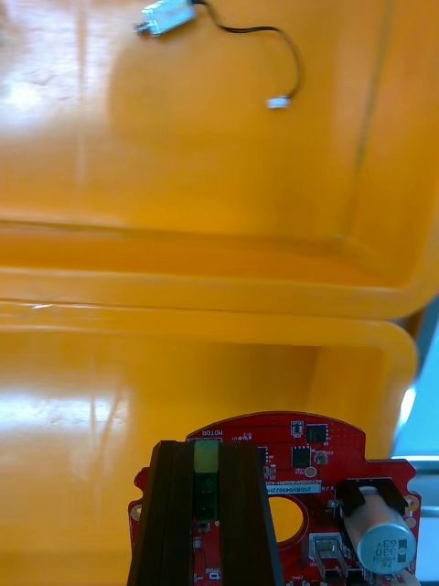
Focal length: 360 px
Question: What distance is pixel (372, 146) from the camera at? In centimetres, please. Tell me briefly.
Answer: Looking through the camera, pixel (372, 146) is about 19.1 centimetres away.

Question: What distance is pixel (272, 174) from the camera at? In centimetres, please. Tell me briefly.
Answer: Looking through the camera, pixel (272, 174) is about 20.1 centimetres away.

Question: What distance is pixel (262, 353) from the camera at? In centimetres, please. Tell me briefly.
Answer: Looking through the camera, pixel (262, 353) is about 23.8 centimetres away.

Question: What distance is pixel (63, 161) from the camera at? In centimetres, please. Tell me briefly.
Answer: Looking through the camera, pixel (63, 161) is about 19.0 centimetres away.

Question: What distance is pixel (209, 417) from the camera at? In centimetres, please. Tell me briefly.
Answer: Looking through the camera, pixel (209, 417) is about 25.2 centimetres away.

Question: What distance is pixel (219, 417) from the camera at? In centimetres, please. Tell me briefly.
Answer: Looking through the camera, pixel (219, 417) is about 25.2 centimetres away.

